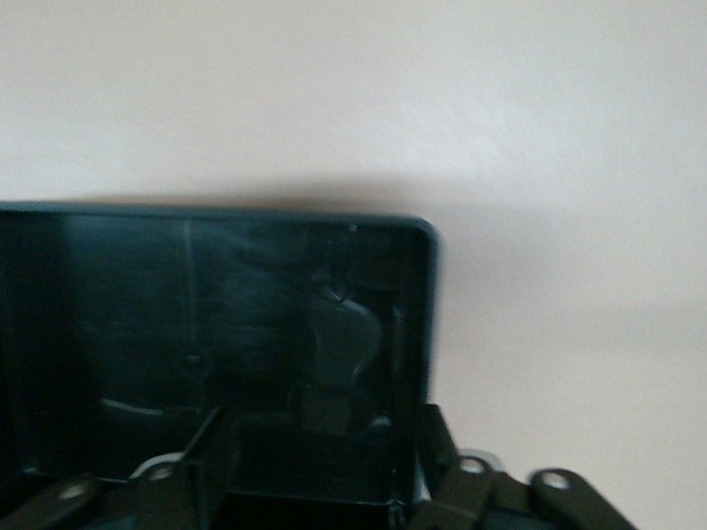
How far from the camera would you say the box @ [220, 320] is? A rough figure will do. 28 cm.
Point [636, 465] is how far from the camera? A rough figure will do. 30 cm.
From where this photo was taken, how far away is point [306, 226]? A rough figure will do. 26 cm.
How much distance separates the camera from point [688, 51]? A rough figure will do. 25 cm.
